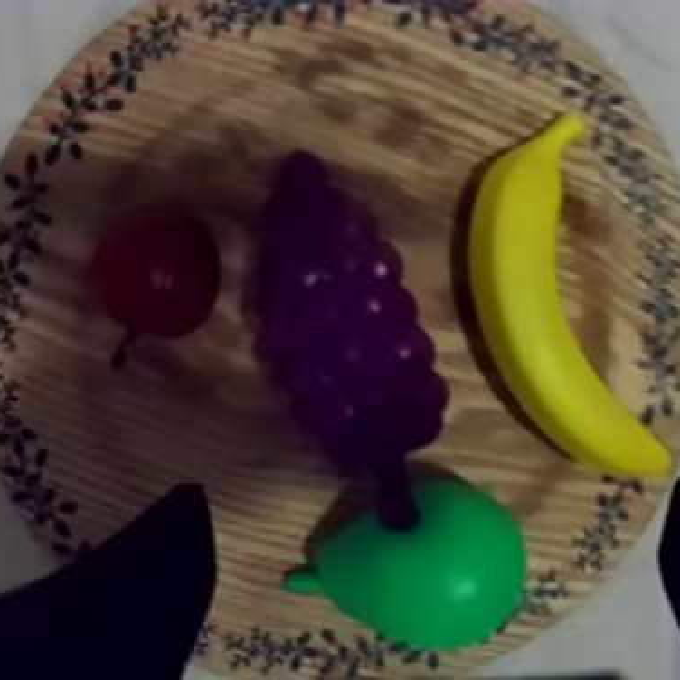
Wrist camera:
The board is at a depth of 10.9 in.
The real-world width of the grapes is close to 2.2 in.
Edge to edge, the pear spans 2.8 in.
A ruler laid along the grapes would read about 5.4 in.
